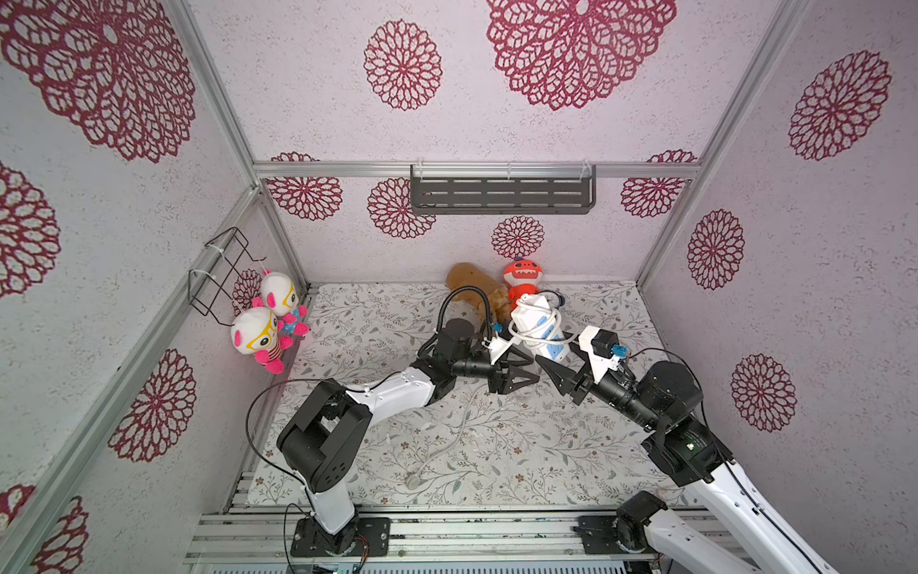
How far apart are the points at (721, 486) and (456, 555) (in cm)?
52.7
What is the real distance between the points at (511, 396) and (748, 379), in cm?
55.6
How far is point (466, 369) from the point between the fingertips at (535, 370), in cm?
15.3
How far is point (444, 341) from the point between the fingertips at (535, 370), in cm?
22.5
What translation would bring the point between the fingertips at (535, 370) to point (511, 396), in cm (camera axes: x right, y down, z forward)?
-2.0, 10.1, 20.5
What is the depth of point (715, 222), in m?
0.932
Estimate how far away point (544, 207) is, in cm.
96.3
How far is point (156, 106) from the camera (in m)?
0.664
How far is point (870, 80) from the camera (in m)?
0.583
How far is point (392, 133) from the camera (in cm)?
89.1
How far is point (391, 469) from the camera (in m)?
0.853
